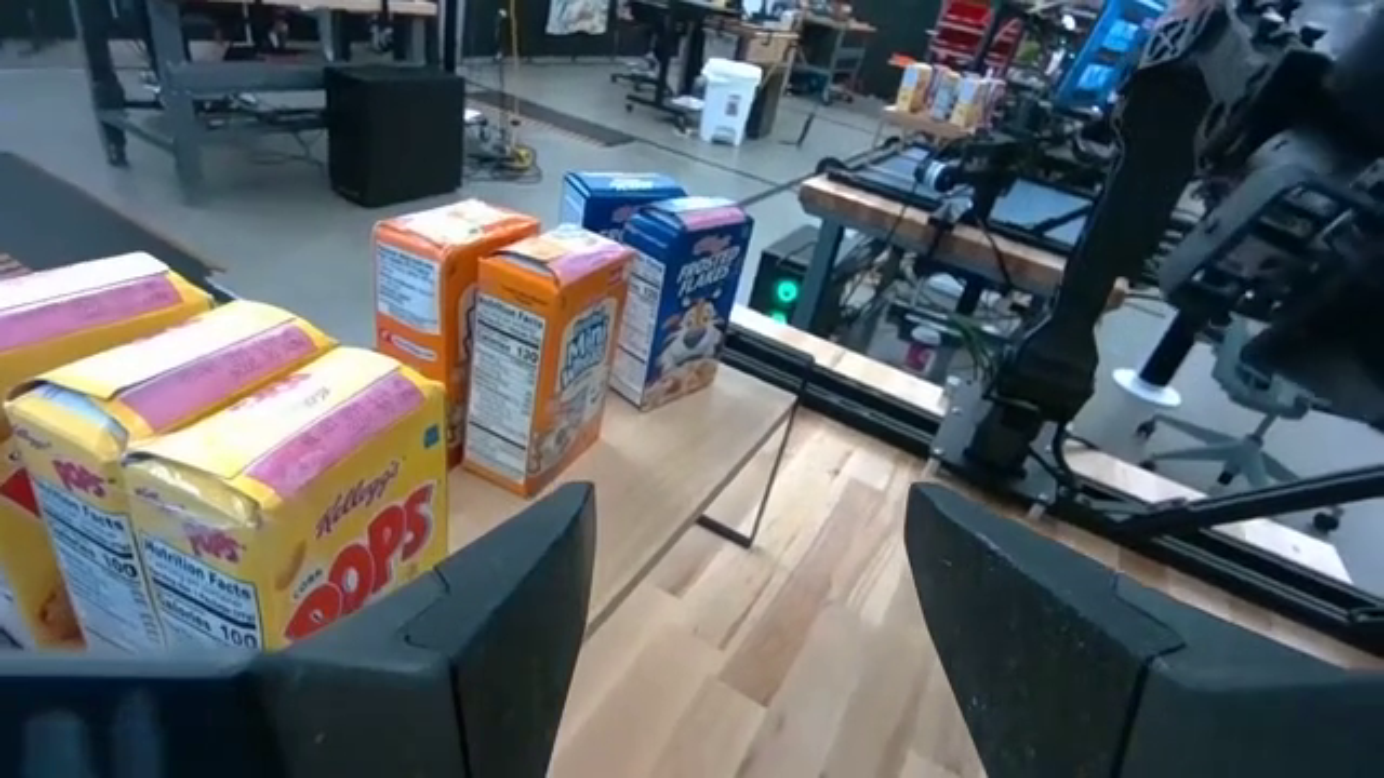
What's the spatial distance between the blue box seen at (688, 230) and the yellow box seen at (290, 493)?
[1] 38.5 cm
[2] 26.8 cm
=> [2]
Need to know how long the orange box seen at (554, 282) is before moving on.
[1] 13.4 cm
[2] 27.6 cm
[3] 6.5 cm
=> [1]
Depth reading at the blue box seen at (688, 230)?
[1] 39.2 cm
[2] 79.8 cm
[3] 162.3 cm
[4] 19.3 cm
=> [1]
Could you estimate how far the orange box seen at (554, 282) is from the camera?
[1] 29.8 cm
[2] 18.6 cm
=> [1]
